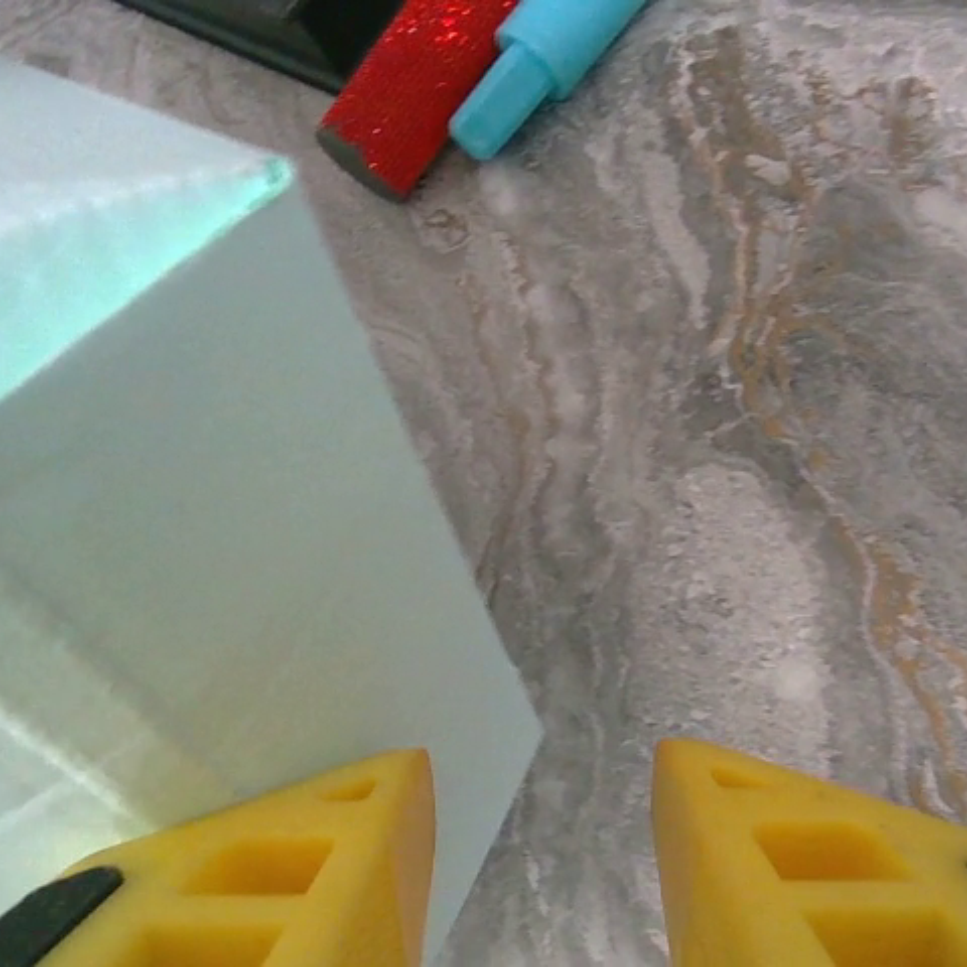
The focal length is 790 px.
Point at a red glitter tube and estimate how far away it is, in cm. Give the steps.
Position in the image: (381, 129)
Endpoints: (373, 46), (459, 106)
Size in the image = sqrt((459 - 373)**2 + (106 - 46)**2) = 105 px
True size ~ 3.7 cm
Distance from the camera = focal length * true size / size in the image = 790 * 3.7 / 105 = 27.8 cm
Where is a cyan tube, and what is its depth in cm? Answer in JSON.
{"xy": [553, 41], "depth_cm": 26.4}
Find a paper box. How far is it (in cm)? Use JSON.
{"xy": [180, 589], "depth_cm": 6.9}
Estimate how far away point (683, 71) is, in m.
0.274
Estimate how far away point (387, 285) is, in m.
0.293
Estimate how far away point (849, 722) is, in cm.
19.8
